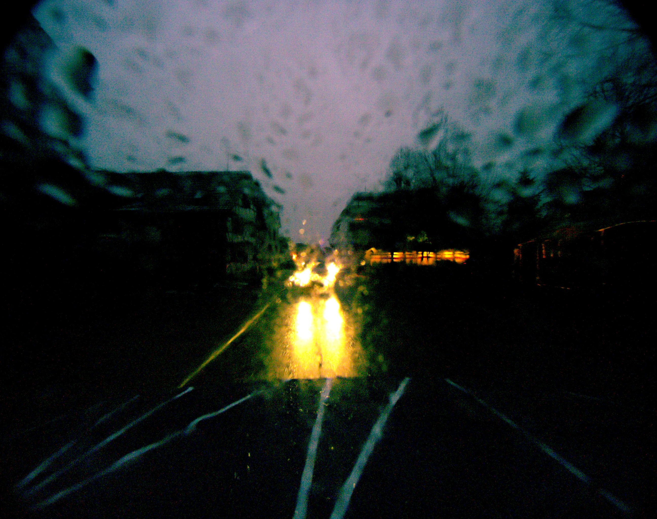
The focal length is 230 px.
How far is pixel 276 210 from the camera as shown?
1193 inches

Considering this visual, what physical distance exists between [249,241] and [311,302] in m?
13.2

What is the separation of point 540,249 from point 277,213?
26.9 m

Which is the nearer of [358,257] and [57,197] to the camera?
[57,197]

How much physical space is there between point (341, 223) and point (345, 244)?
25.0 feet

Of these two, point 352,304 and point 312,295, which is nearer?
point 352,304

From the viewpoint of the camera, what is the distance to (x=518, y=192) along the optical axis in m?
15.6

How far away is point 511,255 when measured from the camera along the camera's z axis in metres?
16.5

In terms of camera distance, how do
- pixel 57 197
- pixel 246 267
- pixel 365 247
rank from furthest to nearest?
pixel 365 247
pixel 246 267
pixel 57 197

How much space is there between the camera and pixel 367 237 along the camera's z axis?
40790 millimetres

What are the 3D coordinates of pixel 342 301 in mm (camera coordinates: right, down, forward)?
(511, 1612, 9453)

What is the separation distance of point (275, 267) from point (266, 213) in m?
6.81

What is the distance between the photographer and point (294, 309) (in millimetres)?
8101

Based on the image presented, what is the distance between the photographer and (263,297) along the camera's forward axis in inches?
420

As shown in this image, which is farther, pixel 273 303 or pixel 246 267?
pixel 246 267

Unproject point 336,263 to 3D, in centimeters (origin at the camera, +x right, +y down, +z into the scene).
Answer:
(199, 34, 6650)

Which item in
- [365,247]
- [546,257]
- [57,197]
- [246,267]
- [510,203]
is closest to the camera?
[57,197]

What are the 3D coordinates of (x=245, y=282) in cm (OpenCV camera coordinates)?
(-544, 133, 1486)

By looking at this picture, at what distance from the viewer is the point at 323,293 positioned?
38.8 ft

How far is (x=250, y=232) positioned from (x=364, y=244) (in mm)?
23882

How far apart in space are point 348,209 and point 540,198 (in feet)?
90.6

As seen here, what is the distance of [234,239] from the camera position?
56.5 feet

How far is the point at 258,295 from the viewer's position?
36.8 feet
